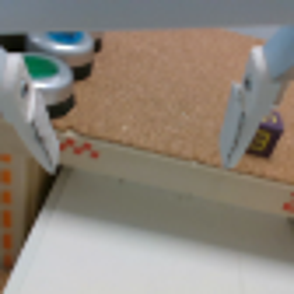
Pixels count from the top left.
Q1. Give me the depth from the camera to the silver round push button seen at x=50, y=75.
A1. 334 millimeters

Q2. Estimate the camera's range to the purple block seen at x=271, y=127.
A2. 342 millimeters

